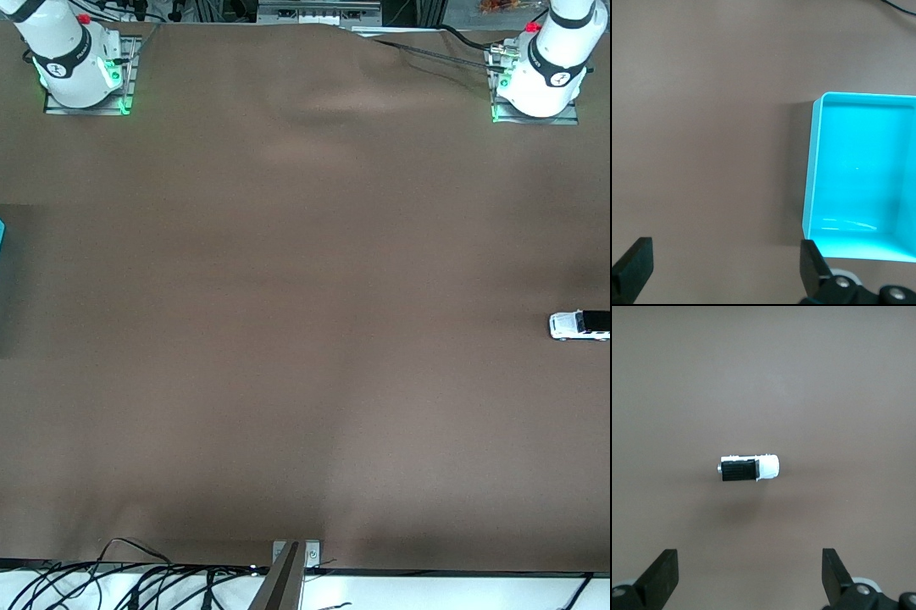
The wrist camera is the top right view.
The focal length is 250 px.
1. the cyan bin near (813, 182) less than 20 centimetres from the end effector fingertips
no
